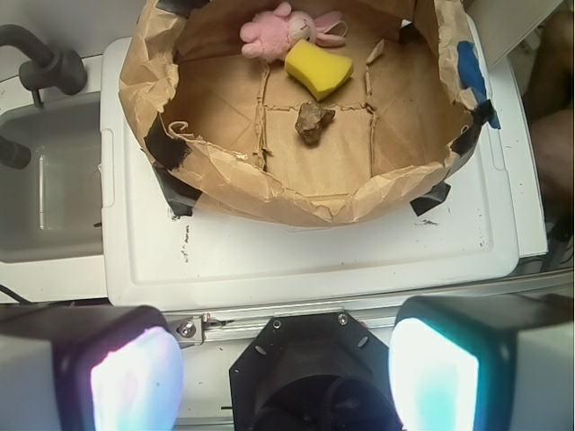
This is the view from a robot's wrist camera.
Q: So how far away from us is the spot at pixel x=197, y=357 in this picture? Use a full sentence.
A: The camera depth at the spot at pixel x=197, y=357 is 276 mm.
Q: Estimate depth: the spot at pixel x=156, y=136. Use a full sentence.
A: The distance from the camera to the spot at pixel x=156, y=136 is 164 mm.
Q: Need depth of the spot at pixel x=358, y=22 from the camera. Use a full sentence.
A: The z-distance from the camera to the spot at pixel x=358, y=22 is 283 mm.
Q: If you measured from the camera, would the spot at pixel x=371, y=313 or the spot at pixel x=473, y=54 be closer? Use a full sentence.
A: Checking the spot at pixel x=371, y=313 against the spot at pixel x=473, y=54, the one with less depth is the spot at pixel x=473, y=54.
